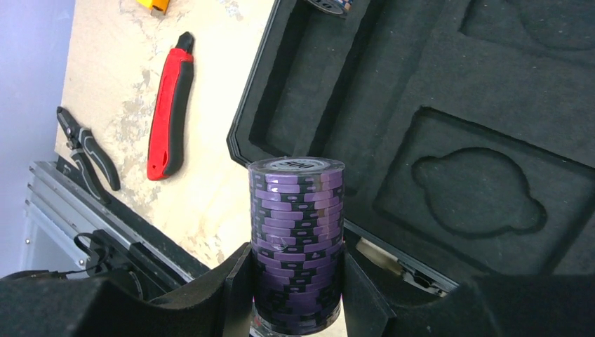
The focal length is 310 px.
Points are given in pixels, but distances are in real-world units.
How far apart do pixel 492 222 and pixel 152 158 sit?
0.317m

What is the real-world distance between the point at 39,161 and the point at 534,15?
651 mm

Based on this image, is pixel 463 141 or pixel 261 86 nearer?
pixel 463 141

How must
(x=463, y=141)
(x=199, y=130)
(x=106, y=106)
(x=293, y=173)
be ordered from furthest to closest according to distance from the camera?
(x=106, y=106)
(x=199, y=130)
(x=463, y=141)
(x=293, y=173)

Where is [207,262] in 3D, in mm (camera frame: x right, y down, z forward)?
(-103, 98, 328)

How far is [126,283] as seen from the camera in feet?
1.149

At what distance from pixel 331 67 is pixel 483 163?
10.7cm

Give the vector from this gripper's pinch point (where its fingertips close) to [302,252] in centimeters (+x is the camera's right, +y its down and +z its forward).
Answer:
(0.2, -0.6, -3.4)

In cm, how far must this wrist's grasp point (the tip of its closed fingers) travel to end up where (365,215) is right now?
5.8

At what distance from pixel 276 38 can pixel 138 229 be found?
0.311 m

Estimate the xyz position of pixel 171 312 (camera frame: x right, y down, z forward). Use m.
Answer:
(-0.021, 0.023, 0.049)

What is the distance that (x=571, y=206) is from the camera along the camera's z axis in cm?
14.8

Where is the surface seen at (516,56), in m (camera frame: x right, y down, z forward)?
(0.104, -0.057, 0.147)

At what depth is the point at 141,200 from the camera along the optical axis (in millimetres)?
376

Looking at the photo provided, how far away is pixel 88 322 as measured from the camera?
0.113 ft

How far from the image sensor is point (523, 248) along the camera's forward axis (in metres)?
0.160

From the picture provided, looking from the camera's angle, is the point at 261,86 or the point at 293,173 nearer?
the point at 293,173

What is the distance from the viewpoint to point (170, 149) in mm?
319

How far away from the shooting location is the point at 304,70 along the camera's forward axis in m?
0.226

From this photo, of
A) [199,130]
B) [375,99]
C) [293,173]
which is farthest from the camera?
[199,130]

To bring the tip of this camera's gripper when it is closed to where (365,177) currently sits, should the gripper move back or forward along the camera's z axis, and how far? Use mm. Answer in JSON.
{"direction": "forward", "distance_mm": 40}

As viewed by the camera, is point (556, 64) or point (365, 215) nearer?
point (556, 64)

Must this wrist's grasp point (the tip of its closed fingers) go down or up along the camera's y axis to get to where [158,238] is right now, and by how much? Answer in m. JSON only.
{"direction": "down", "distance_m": 0.044}

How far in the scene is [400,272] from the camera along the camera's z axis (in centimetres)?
18.4

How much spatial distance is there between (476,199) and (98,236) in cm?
44.5

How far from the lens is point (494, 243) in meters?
0.167
